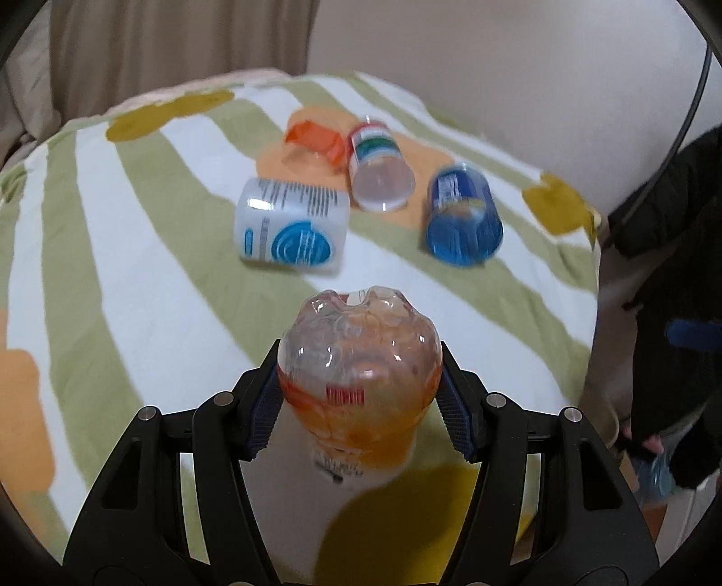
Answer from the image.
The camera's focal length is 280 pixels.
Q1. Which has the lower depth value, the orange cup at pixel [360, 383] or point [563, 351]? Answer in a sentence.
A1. Looking at the orange cup at pixel [360, 383] and point [563, 351], what sits nearer the lens is the orange cup at pixel [360, 383].

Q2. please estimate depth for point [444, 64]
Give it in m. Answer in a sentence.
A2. The distance between the lens and point [444, 64] is 0.579 metres.

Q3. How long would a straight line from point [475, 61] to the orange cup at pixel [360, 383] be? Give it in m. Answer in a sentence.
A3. In the real scene, point [475, 61] and the orange cup at pixel [360, 383] are separated by 0.822 metres, point to point.

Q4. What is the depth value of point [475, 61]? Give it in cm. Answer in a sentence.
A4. The depth of point [475, 61] is 52.1 centimetres.

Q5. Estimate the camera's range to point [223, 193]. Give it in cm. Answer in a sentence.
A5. The z-distance from the camera to point [223, 193] is 23.6 centimetres.

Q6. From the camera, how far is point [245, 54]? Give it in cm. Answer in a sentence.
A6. Along the camera's viewing axis, point [245, 54] is 67.9 centimetres out.

